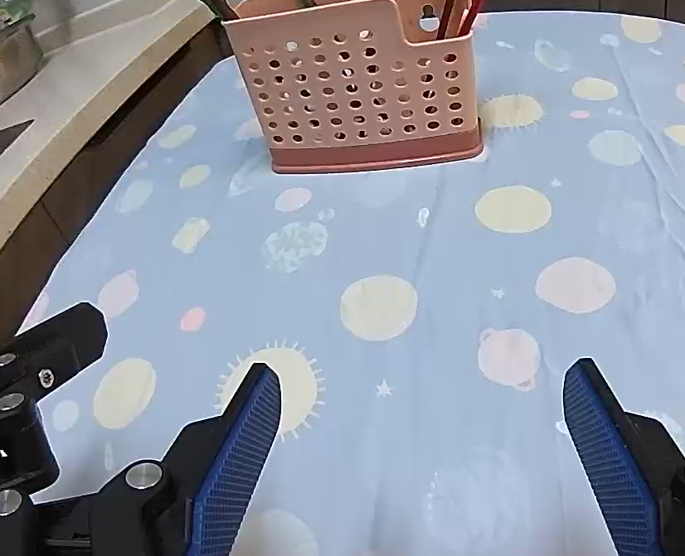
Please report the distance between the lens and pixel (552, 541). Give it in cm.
19.8 cm
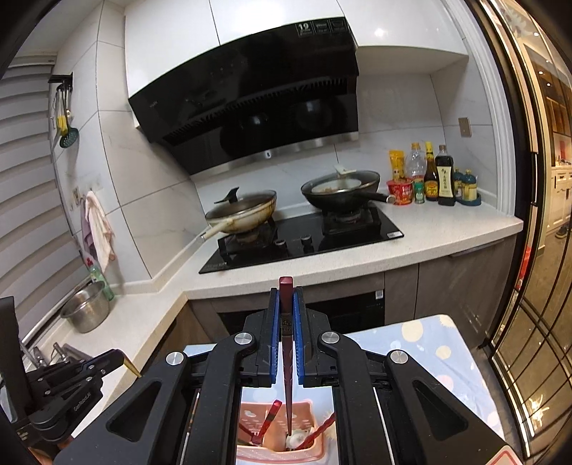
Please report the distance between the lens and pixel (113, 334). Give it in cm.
52.0 cm
